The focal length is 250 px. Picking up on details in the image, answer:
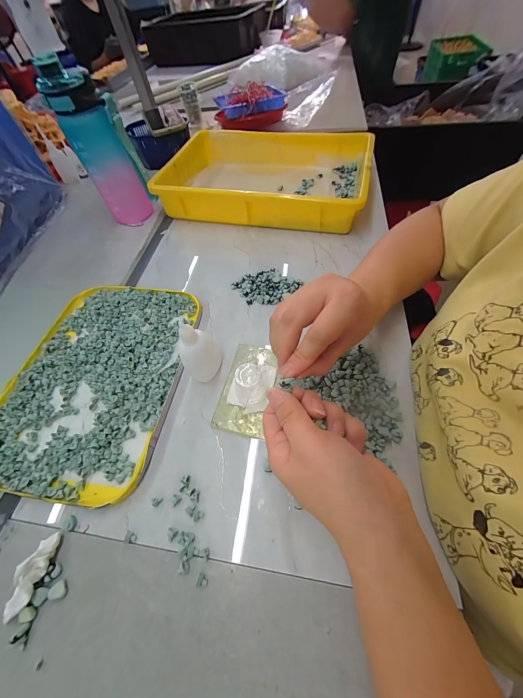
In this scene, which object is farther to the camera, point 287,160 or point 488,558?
point 287,160

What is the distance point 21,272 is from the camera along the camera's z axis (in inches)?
17.84

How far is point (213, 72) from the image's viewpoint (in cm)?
100.2

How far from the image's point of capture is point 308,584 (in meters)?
0.201

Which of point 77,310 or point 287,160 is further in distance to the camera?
point 287,160

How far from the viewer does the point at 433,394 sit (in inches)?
8.83

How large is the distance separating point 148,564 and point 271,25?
1.954m

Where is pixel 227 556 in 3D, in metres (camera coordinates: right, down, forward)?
(-0.029, 0.177, 0.215)

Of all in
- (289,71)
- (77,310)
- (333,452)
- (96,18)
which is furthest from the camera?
(96,18)

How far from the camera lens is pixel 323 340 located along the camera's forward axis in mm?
182

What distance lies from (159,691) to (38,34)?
0.903 m

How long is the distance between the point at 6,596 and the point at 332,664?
0.871 feet

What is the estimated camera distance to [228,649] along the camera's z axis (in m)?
0.187

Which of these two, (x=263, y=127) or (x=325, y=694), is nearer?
(x=325, y=694)

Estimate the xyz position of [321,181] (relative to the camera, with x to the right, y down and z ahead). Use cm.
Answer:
(12.1, -33.7, 50.9)

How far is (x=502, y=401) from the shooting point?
0.188 m

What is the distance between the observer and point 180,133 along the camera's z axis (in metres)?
0.569

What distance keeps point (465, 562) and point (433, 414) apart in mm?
105

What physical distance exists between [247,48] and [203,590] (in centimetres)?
195.2

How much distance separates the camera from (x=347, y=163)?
1.698 feet

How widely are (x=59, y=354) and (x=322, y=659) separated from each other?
0.407 meters

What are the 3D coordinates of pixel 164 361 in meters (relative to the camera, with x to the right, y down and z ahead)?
(-0.118, 0.015, 0.307)

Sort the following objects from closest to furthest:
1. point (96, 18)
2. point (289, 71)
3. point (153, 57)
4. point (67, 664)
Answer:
point (67, 664) < point (289, 71) < point (153, 57) < point (96, 18)
